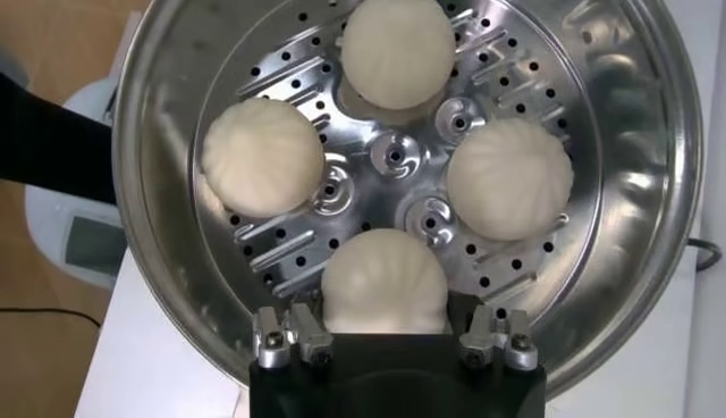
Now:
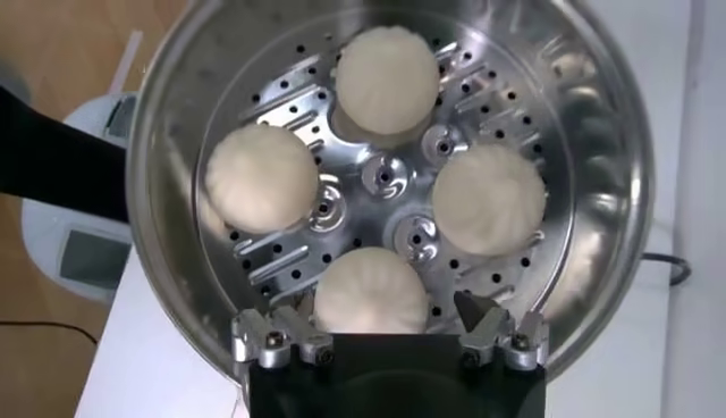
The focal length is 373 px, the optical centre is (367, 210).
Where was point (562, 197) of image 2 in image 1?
[588, 176]
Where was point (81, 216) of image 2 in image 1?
[83, 202]
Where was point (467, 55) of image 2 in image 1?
[485, 22]
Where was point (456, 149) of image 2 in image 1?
[473, 124]
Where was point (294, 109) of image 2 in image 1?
[296, 83]
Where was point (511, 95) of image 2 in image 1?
[532, 66]
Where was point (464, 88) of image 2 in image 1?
[482, 57]
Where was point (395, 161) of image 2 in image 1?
[406, 139]
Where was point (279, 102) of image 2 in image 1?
[281, 76]
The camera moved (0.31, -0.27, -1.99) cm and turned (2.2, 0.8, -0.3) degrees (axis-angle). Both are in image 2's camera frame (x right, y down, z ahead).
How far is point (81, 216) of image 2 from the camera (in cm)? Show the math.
In image 1: (83, 202)
Lens distortion: small
With the camera's turn undone = (83, 202) rotated by (-2.2, -0.8, 0.3) degrees = (75, 215)
Parallax in x = 75 − 81 = -6 px, too small to triangulate
Estimated depth ≈ 92.9 cm
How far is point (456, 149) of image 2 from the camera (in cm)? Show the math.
In image 1: (473, 124)
Lens distortion: small
With the camera's turn undone = (473, 124) rotated by (-2.2, -0.8, 0.3) degrees = (467, 140)
Parallax in x = 467 − 456 = 11 px
Pixels from centre = 467 − 367 = 100 px
Depth = (focal length × move right − pixels from centre × move ahead) / parallax = (373 × 0.31 − 100 × (-1.99)) / 11 = (115.63 − (-199)) / 11 = 314.63 / 11 = 28.6 cm
